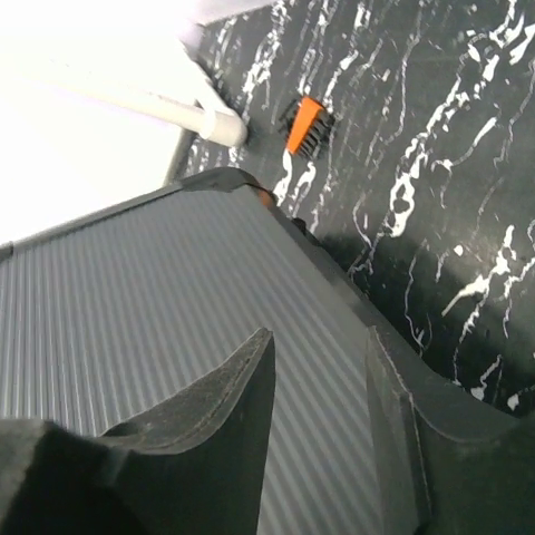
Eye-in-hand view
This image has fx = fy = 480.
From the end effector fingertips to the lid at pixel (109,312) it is 162 mm.
